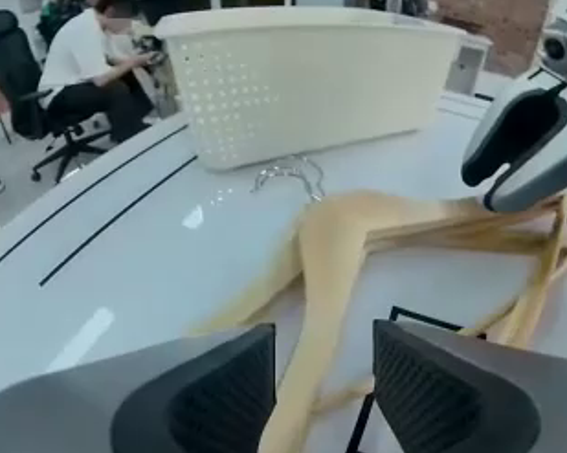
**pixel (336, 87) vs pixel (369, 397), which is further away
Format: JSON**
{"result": "pixel (336, 87)"}

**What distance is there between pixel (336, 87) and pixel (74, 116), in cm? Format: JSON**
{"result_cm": 177.8}

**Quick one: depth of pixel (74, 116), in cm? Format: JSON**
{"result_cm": 139.0}

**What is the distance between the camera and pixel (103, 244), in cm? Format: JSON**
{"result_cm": 23.5}

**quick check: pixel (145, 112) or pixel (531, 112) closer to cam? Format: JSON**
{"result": "pixel (531, 112)"}

